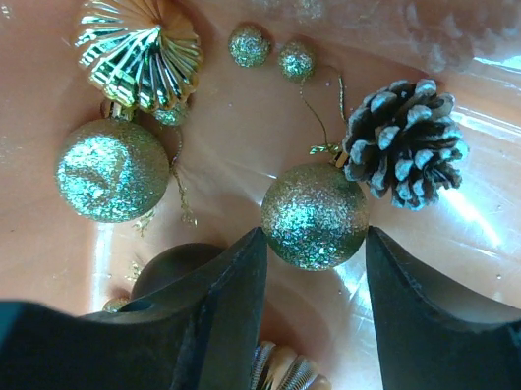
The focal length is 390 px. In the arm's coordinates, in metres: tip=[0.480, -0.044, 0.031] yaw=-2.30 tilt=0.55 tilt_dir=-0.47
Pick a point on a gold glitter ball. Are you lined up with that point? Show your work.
Gold glitter ball: at (315, 216)
Where the gripper would land: (313, 239)
Gap right in the image ≈ 0.003 m
Gap up in the image ≈ 0.015 m
Image right, in the arm's axes = (cos(yaw), sin(yaw)) = (cos(-2.30), sin(-2.30)) = (-0.666, -0.746)
Image up, in the arm's axes = (-sin(yaw), cos(yaw)) = (0.746, -0.666)
Move = gap right × image right + gap up × image up = 0.003 × (-0.666, -0.746) + 0.015 × (0.746, -0.666) = (0.009, -0.012) m
New position = tip + move = (0.480, -0.044) + (0.009, -0.012) = (0.489, -0.056) m
Length of the move = √(0.009² + (-0.012)²) = 0.015 m
Lined up (within 0.02 m)? 0.015 < 0.02, so yes
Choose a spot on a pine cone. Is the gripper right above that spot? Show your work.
Pine cone: at (405, 143)
Where the gripper would land: (313, 239)
Gap right in the image ≈ 0.031 m
Gap up in the image ≈ 0.042 m
Image right, in the arm's axes = (cos(yaw), sin(yaw)) = (cos(-2.30), sin(-2.30)) = (-0.666, -0.746)
Image up, in the arm's axes = (-sin(yaw), cos(yaw)) = (0.746, -0.666)
Move = gap right × image right + gap up × image up = 0.031 × (-0.666, -0.746) + 0.042 × (0.746, -0.666) = (0.011, -0.051) m
New position = tip + move = (0.480, -0.044) + (0.011, -0.051) = (0.491, -0.095) m
Length of the move = √(0.011² + (-0.051)²) = 0.052 m
Lined up (within 0.02 m)? 0.052 ≥ 0.02, so no
